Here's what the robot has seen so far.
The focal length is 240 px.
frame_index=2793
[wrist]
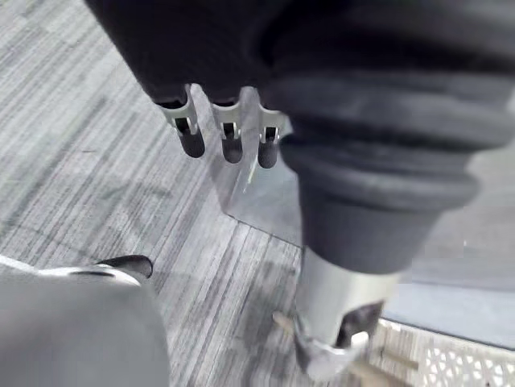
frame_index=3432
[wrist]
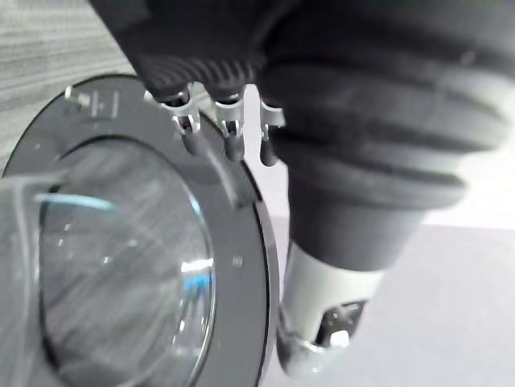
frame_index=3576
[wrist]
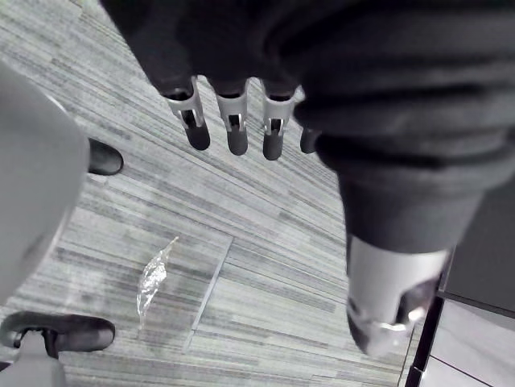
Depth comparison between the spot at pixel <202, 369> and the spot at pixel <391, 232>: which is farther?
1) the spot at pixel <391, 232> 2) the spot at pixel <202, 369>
2
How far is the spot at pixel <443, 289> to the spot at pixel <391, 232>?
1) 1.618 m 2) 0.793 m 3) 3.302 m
2
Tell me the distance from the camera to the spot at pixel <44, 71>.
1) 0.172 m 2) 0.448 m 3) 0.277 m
2
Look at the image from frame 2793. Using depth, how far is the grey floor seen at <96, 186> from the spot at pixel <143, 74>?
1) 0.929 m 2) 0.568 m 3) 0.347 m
2
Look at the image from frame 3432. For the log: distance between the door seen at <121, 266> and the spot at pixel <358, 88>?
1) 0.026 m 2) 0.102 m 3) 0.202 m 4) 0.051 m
3
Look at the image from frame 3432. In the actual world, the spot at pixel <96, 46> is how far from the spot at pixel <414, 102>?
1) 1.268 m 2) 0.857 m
2
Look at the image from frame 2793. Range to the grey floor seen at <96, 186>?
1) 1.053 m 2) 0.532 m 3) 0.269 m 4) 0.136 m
2
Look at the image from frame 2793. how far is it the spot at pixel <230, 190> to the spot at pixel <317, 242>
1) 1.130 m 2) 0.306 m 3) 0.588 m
3
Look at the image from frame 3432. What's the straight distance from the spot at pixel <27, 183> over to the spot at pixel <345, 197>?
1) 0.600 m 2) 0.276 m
2
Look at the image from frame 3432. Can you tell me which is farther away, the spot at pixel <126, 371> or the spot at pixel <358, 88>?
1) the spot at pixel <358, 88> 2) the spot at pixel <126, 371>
2
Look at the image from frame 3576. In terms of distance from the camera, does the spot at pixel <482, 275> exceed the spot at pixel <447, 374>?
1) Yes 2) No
2
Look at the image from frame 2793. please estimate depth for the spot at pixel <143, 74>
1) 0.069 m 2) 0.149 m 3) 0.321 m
1
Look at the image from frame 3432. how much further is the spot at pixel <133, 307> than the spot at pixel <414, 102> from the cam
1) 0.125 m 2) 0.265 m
1
